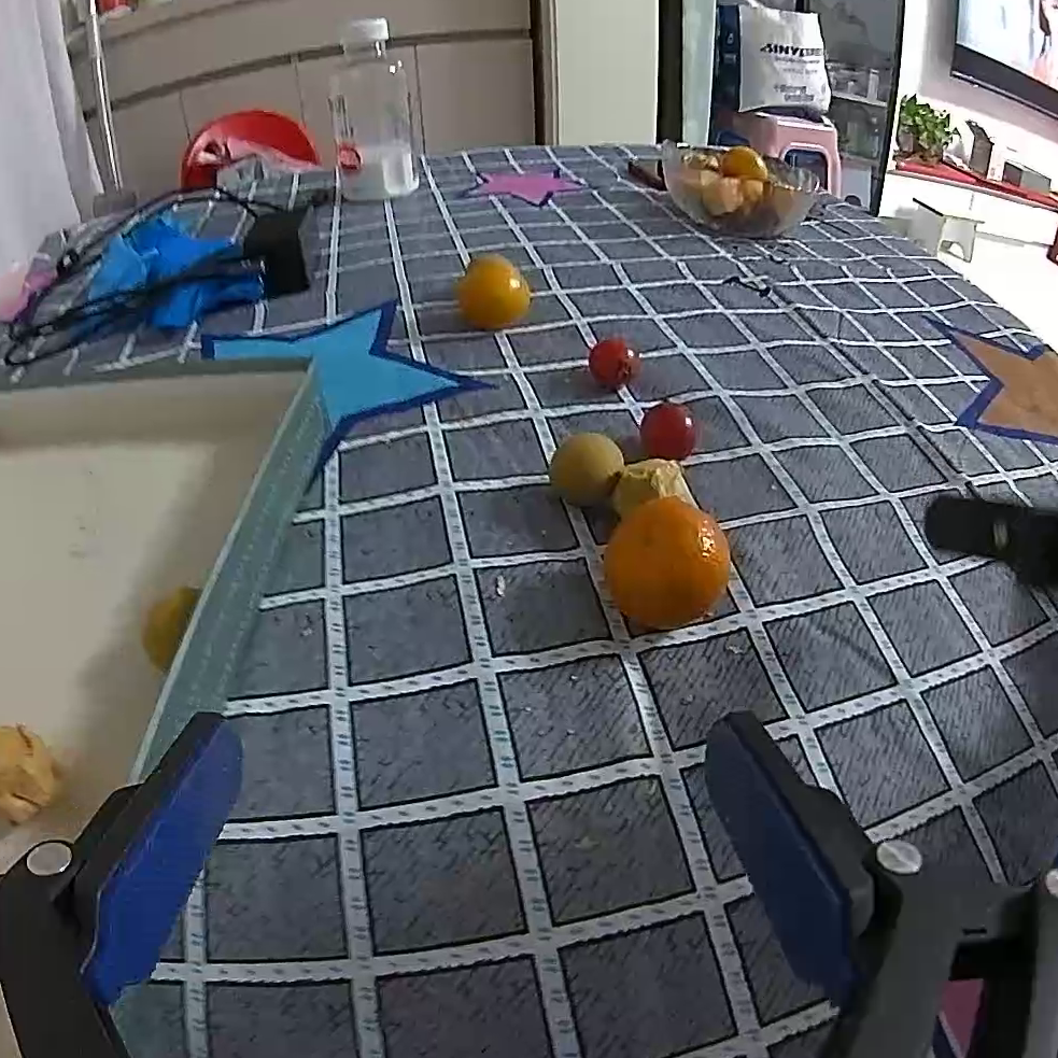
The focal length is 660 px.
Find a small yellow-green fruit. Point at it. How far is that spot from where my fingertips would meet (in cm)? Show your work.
Where the fingertips would meet: at (469, 716), depth ≈ 13.1 cm
Small yellow-green fruit: at (586, 467), depth ≈ 21.8 cm
Forward = object depth - fingertip depth = 21.8 - 13.1 = 8.7 cm
Right of the fingertips ≈ 3.9 cm
Down from the fingertips ≈ -6.0 cm
Straight-line distance = √(forward² + right² + down²) = √(8.7² + 3.9² + (-6.0)²) = 11.3 cm
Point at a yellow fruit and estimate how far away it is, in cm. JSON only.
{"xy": [490, 293], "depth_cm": 30.8}
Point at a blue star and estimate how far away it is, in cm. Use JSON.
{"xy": [365, 380], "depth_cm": 29.4}
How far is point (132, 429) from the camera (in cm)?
27.1
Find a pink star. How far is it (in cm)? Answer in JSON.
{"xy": [496, 185], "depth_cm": 50.8}
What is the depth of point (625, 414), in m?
0.269
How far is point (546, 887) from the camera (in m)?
0.143
